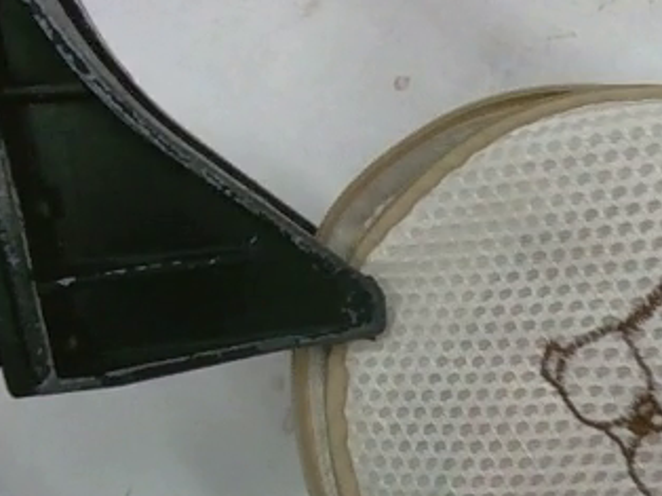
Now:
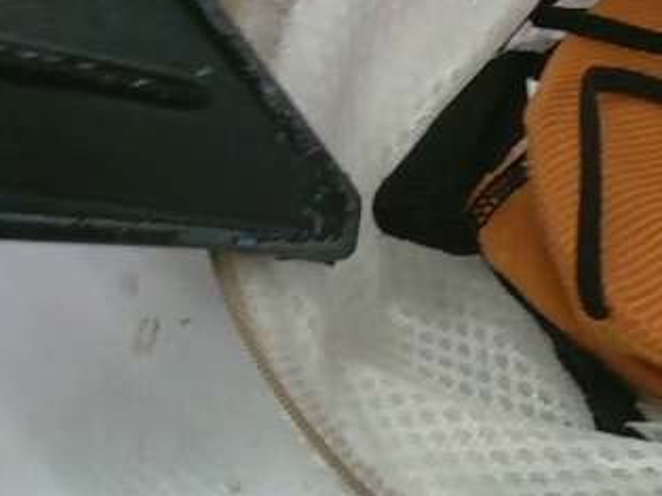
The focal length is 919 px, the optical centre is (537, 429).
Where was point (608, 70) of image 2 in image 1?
moved
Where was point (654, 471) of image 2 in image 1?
moved
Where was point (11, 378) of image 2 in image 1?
[200, 454]
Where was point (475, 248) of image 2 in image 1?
moved
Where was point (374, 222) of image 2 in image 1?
moved
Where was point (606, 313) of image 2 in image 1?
moved
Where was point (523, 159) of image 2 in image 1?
moved
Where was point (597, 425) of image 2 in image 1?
moved
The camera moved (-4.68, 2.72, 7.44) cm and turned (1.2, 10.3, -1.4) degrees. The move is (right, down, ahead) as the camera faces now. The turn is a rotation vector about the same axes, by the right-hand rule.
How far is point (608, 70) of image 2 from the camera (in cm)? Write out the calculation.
Same point in image 1: it moved, so can't triangulate
Depth by eye ≈ 18.7 cm
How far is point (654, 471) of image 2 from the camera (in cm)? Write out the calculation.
Same point in image 1: it moved, so can't triangulate
Depth by eye ≈ 16.6 cm
